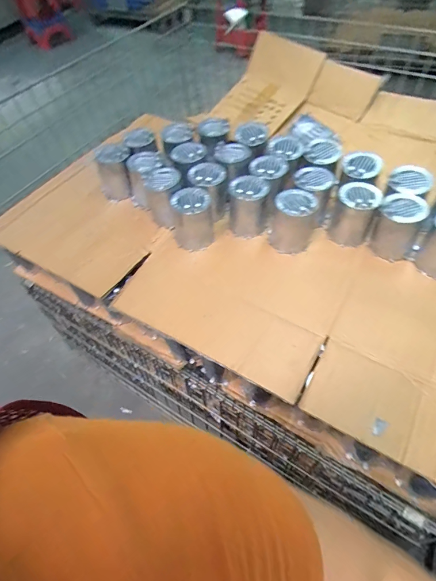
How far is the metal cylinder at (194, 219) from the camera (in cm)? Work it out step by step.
Endpoints: (189, 187), (196, 251)
True size: about 14.9 cm
Size in pixels = sqrt((196 - 189)^2 + (251 - 187)^2) = 64 px
Focal length: about 340 px
Distance = focal length * true size / size in pixels = 340 * 14.9 / 64 = 79.2 cm
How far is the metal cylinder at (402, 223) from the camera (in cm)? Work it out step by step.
Endpoints: (414, 195), (382, 258)
True size: about 15.5 cm
Size in pixels = sqrt((414 - 382)^2 + (258 - 195)^2) = 71 px
Distance = focal length * true size / size in pixels = 340 * 15.5 / 71 = 74.2 cm
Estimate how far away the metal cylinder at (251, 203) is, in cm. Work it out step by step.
Endpoints: (251, 175), (243, 238)
True size: about 14.8 cm
Size in pixels = sqrt((251 - 243)^2 + (238 - 175)^2) = 64 px
Distance = focal length * true size / size in pixels = 340 * 14.8 / 64 = 78.6 cm
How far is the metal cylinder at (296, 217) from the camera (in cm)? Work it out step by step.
Endpoints: (292, 188), (292, 254)
True size: about 14.8 cm
Size in pixels = 254 - 188 = 66 px
Distance = focal length * true size / size in pixels = 340 * 14.8 / 66 = 76.2 cm
